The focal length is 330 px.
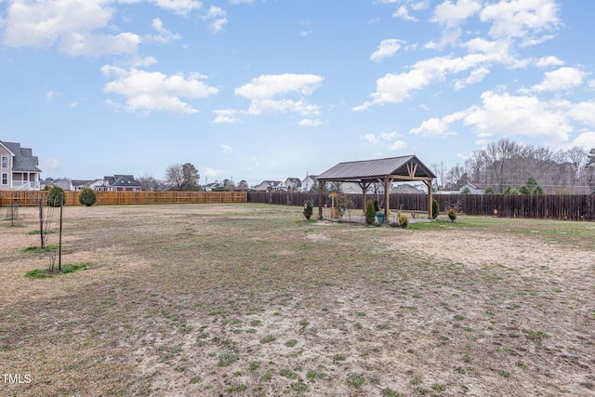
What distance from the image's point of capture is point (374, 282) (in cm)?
562

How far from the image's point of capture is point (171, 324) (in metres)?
3.83

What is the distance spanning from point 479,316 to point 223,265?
4.81 meters

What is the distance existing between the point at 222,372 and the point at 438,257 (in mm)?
6346

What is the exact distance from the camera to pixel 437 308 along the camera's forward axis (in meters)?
4.36

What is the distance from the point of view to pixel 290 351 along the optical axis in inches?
125

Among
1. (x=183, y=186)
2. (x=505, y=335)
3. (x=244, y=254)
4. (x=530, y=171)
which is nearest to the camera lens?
(x=505, y=335)

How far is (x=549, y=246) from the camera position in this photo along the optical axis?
29.6 ft

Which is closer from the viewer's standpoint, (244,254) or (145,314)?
(145,314)

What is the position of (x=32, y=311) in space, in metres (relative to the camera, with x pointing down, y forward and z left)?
(1.47, 4.25, 3.43)

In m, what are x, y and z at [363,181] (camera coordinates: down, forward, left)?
(-0.95, 18.64, -3.72)

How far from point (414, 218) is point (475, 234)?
18.1ft

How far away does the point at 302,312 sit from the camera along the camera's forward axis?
4219 millimetres

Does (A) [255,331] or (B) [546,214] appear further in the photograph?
(B) [546,214]

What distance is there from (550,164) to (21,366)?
58521mm

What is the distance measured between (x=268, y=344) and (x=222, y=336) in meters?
0.54

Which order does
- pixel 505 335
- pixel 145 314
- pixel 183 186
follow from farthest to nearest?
pixel 183 186
pixel 145 314
pixel 505 335

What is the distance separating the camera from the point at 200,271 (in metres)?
6.50

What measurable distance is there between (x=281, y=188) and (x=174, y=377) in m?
72.9

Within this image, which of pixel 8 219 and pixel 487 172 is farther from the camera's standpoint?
pixel 487 172

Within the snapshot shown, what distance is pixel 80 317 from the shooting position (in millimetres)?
4066

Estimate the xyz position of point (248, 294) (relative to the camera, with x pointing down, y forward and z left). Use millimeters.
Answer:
(1451, 4980, 739)

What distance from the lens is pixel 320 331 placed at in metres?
3.64
